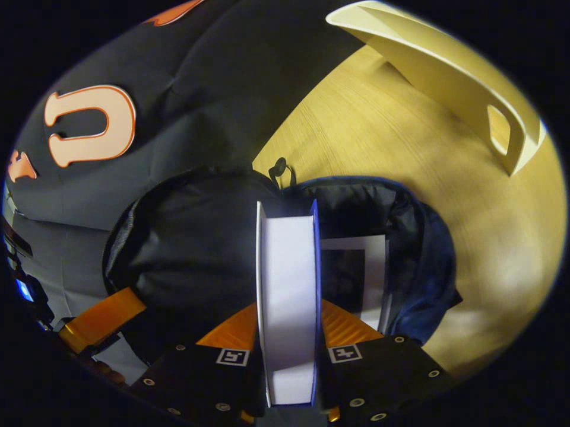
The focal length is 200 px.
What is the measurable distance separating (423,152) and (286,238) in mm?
214

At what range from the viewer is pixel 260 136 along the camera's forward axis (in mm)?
529

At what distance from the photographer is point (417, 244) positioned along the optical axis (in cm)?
17.2

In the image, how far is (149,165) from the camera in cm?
40.8

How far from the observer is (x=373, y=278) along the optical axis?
19.6cm

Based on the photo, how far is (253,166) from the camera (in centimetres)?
57.5

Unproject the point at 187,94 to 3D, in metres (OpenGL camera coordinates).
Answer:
(-0.208, 0.295, -0.292)

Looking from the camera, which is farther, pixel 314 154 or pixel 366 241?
pixel 314 154

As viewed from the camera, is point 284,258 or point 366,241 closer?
point 284,258

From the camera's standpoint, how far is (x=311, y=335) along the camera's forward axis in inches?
3.77

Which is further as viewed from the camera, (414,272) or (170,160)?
(170,160)

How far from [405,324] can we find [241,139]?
59.3 cm

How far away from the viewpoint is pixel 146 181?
0.437 meters

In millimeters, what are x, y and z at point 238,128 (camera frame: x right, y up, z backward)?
(-128, 273, -476)

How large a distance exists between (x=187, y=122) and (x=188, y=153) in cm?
10.4

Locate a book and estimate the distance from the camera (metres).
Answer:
(288, 296), 0.108 metres

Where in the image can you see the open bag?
(232, 249)

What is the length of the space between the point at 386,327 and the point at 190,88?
0.567 meters

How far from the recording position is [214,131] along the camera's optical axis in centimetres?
44.7
